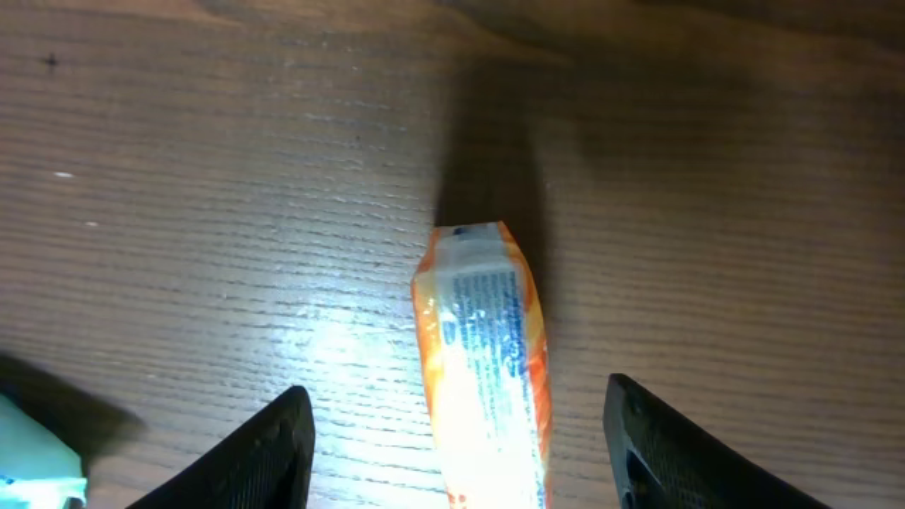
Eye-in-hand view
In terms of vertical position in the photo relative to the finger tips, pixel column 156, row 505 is further down.
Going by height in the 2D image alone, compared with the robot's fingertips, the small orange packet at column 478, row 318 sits higher.
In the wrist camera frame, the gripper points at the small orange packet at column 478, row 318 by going up.
